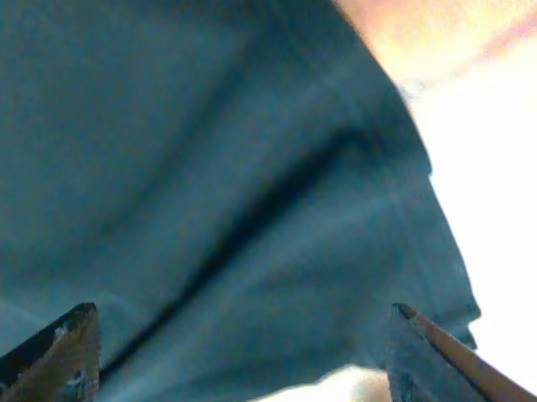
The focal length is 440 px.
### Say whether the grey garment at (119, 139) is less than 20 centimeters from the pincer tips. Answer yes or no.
yes

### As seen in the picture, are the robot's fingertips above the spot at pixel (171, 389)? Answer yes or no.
yes

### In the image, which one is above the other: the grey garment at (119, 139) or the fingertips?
the grey garment at (119, 139)

